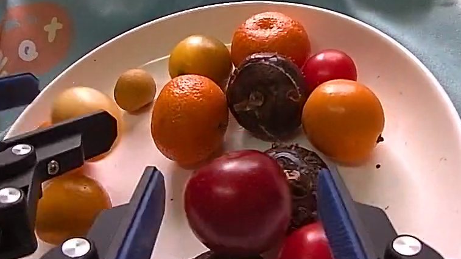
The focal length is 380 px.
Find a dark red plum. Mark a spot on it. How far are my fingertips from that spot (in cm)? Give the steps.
Where the fingertips would meet: pixel (247, 183), depth ~ 12.9 cm
Dark red plum: pixel (238, 201), depth ~ 11.5 cm
Ahead = object depth - fingertip depth = 11.5 - 12.9 = -1.4 cm
Right of the fingertips ~ -0.3 cm
Down from the fingertips ~ 0.2 cm
Straight-line distance = sqrt(ahead**2 + right**2 + down**2) = sqrt((-1.4)**2 + (-0.3)**2 + 0.2**2) = 1.4 cm
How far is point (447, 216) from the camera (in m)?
0.124
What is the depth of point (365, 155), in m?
0.166
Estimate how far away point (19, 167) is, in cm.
10.1
